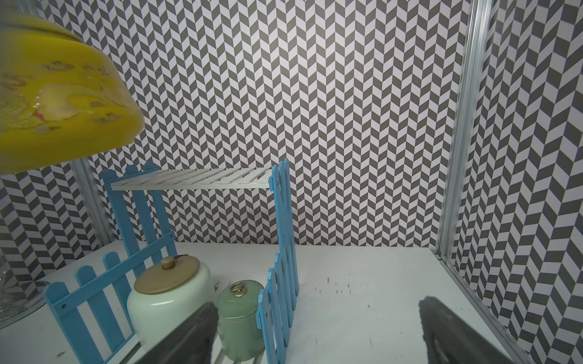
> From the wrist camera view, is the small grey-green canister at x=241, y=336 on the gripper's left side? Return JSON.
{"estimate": true}
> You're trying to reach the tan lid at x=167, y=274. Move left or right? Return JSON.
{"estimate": "left"}
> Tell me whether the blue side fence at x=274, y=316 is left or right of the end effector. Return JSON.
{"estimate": "left"}
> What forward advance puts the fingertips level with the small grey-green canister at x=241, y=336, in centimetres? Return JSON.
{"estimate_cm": 12.3}
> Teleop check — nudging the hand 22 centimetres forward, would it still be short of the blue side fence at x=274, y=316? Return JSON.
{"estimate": false}
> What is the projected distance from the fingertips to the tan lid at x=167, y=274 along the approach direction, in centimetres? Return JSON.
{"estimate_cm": 19.4}
